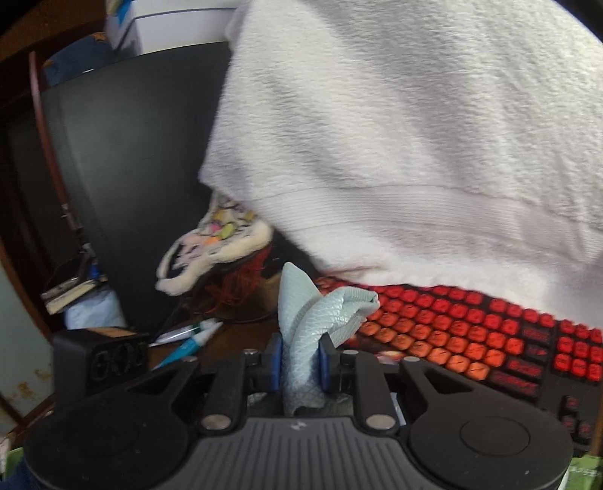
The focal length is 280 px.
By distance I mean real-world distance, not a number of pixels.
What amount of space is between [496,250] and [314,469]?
26.6 cm

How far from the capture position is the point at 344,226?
0.921 feet

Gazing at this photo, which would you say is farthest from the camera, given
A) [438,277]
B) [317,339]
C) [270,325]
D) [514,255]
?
[270,325]

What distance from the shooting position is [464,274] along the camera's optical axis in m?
0.254

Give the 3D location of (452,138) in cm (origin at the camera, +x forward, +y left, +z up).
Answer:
(18.9, -12.8, 11.3)

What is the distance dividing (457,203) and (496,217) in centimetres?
4.0

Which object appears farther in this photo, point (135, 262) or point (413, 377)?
point (135, 262)

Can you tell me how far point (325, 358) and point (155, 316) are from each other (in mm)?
344

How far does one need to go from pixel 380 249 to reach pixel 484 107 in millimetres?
178

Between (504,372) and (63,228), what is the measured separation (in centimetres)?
49.8

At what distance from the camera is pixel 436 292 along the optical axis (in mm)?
260

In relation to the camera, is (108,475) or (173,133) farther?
(173,133)

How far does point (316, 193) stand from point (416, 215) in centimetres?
10.0

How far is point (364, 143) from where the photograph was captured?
227 mm

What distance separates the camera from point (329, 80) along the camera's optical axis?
201mm

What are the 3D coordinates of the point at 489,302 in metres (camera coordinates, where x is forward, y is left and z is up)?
(0.229, -0.187, -0.028)

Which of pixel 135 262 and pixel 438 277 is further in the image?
pixel 135 262

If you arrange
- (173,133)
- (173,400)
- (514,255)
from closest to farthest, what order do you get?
1. (173,400)
2. (514,255)
3. (173,133)

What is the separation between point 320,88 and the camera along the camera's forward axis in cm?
20.3

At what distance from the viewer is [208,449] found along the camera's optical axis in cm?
4.6

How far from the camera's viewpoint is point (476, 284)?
9.74 inches

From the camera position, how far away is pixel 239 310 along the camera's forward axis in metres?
0.333

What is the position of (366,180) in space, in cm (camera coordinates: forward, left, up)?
(24.4, -6.3, 8.6)
